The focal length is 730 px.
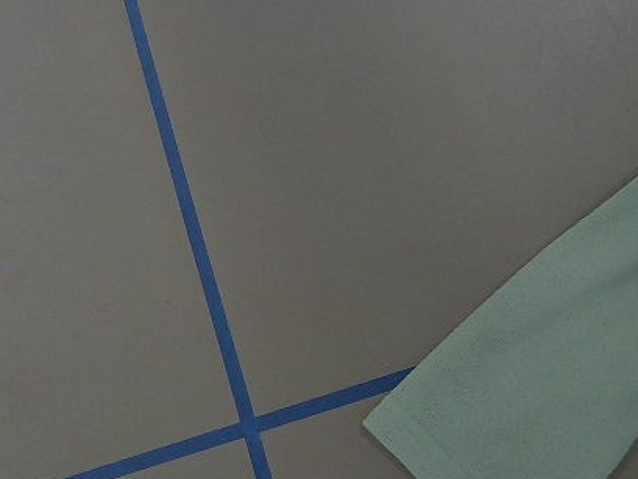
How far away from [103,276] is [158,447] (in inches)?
4.88

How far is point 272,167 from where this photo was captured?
0.52m

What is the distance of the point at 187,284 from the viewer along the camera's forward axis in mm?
500

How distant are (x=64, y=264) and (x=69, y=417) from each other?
10.7cm

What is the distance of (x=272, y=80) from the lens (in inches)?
21.19

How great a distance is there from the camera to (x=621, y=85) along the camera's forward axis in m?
0.52

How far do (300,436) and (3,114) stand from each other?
331 millimetres

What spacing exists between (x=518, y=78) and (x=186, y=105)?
9.49 inches

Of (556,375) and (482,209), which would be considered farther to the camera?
(482,209)

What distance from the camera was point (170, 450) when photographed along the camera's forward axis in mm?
471

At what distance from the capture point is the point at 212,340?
0.49m

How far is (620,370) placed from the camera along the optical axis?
18.30 inches

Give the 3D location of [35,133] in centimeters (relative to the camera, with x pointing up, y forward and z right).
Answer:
(8.1, 54.0, -21.7)

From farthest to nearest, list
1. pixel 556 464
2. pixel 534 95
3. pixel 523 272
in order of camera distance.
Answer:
pixel 534 95
pixel 523 272
pixel 556 464

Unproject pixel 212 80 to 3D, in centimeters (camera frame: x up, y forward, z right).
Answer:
(12.0, 54.2, -8.0)

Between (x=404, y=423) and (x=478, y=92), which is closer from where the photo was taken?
(x=404, y=423)

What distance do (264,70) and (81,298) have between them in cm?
21.4

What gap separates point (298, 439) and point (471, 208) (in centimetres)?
19.2

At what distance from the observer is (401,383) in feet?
1.54

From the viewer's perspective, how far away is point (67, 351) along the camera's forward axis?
49.3cm

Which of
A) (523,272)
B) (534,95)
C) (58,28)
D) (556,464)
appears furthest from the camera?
(58,28)

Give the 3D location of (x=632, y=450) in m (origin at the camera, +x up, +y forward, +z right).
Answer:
(-0.127, 0.454, 0.189)
